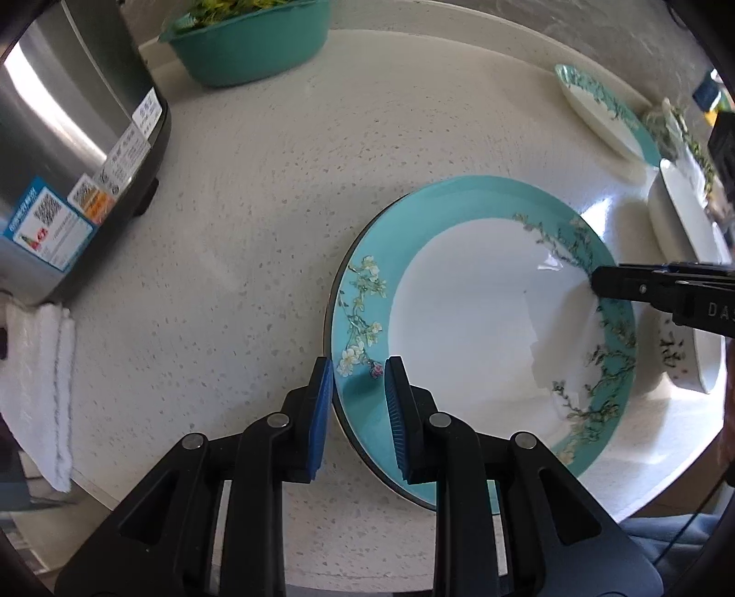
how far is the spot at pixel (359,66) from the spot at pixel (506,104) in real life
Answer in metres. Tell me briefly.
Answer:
Best guess: 0.159 metres.
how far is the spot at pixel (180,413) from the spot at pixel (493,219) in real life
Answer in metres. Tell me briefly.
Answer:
Best guess: 0.210 metres.
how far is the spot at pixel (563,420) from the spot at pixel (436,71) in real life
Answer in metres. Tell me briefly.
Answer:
Best guess: 0.338 metres.
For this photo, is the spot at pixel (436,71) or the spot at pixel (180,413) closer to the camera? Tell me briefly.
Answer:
It looks like the spot at pixel (180,413) is nearer.
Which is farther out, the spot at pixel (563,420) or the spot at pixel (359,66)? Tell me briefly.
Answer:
I'd go with the spot at pixel (359,66).
